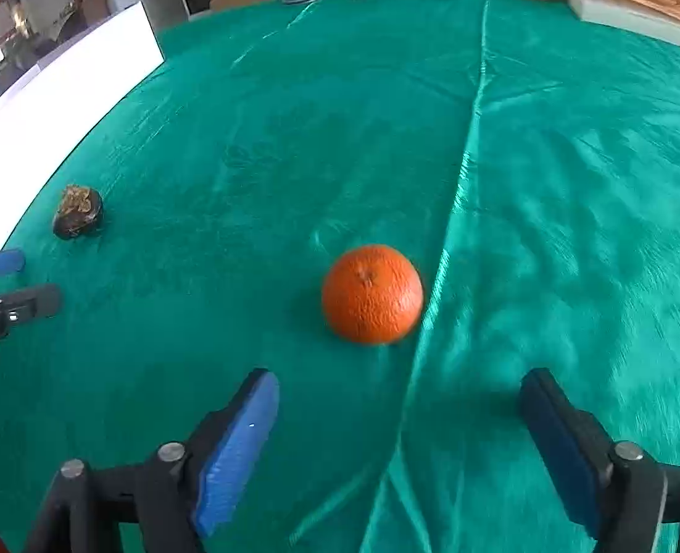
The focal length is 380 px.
Query: When you look at this picture and think about how far things are from the camera, which would you say is nearer, the point at 447,23 or the point at 444,119?
Result: The point at 444,119.
Query: which one is more distant the point at 504,440 or the point at 92,114
Result: The point at 92,114.
Query: Measure the point at 375,262 to the point at 444,119, straight line. Round it.
Result: 4 inches.
Query: In three-dimensional space, how far apart are the point at 487,55 and the point at 447,23? Round it.
Result: 3 inches.
Query: Determine whether the point at 487,55 is located at a distance greater than 13 inches from the camera.
Result: No.
Query: What distance separates the point at 375,262 from the camera? Round it.
Result: 4 inches.
Query: depth of the point at 493,343
Round it.
Result: 4 inches.
